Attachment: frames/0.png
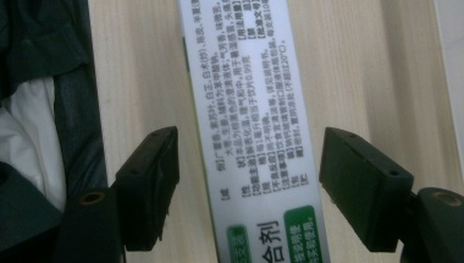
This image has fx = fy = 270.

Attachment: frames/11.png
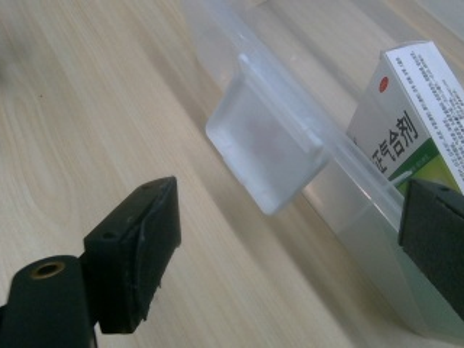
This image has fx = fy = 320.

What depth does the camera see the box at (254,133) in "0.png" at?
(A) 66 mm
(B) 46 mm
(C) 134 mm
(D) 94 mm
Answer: (A) 66 mm
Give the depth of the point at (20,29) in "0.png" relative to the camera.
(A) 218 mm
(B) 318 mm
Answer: (A) 218 mm
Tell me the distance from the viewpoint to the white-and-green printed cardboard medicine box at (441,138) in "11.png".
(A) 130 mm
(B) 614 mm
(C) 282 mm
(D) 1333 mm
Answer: (A) 130 mm
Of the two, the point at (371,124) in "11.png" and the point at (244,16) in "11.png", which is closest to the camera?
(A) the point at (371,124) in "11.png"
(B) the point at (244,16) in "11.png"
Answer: (A) the point at (371,124) in "11.png"
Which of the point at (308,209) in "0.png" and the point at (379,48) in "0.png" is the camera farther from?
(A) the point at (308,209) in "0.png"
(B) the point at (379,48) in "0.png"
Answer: (B) the point at (379,48) in "0.png"
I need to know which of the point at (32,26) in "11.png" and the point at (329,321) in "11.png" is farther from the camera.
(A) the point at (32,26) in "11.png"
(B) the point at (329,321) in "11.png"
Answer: (A) the point at (32,26) in "11.png"
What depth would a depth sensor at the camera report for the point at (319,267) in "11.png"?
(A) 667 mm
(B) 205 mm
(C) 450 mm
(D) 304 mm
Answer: (B) 205 mm
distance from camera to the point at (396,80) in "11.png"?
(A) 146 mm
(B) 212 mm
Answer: (A) 146 mm
